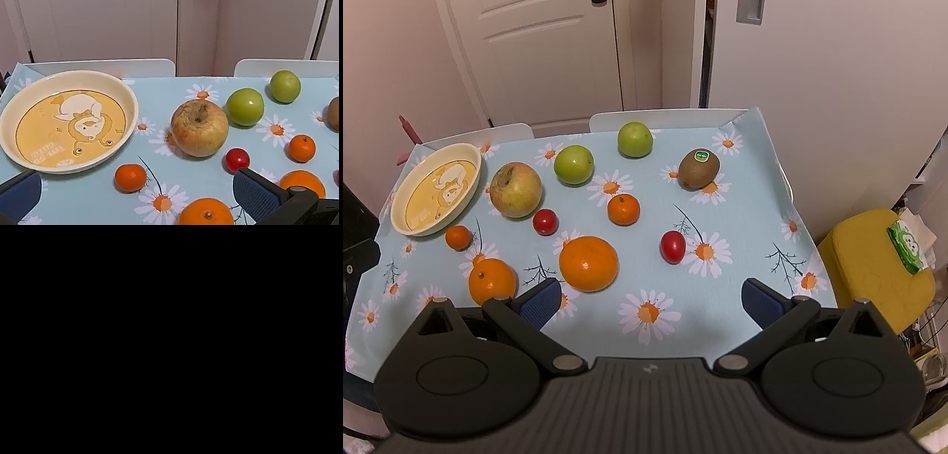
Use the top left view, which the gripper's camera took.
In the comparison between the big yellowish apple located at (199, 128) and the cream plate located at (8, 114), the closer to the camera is the big yellowish apple.
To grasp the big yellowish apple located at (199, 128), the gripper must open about 7 cm.
